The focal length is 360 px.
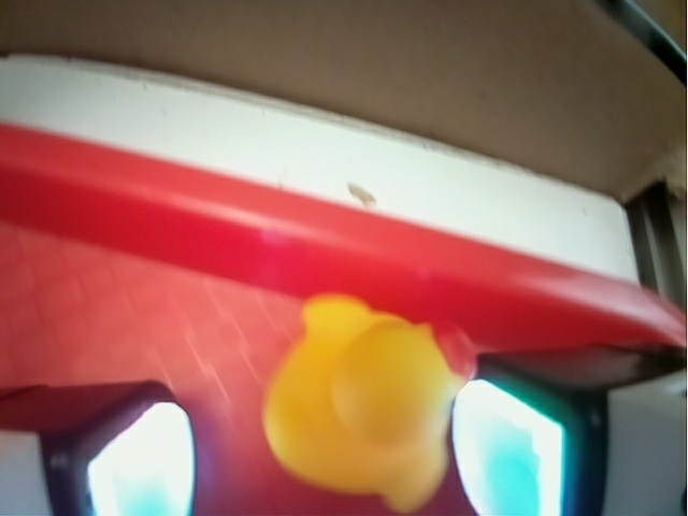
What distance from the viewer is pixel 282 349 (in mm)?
80

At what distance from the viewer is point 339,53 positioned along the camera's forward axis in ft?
0.302

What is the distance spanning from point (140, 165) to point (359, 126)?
0.206ft

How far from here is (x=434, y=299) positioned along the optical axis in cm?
7.9

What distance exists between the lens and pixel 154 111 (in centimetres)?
9.5

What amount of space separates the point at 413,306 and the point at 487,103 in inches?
2.43

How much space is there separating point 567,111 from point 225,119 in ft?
0.312

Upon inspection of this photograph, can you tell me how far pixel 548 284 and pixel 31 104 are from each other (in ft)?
0.461

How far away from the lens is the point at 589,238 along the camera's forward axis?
0.352ft

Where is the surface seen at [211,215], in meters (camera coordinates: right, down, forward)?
(-0.024, -0.010, 0.073)

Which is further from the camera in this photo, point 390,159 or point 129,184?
point 390,159

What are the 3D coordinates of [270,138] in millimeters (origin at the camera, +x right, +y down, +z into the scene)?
(-16, -35, 99)

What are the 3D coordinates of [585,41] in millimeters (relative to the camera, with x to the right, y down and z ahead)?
(61, -53, 76)

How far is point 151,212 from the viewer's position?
74 mm

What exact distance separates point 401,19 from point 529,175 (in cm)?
6.3

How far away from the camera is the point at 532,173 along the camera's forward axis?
11.2 centimetres

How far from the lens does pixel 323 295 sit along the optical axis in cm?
8.3

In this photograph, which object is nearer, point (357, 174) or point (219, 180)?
point (219, 180)

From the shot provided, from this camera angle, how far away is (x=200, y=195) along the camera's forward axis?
73 mm

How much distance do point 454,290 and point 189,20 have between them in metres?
0.097
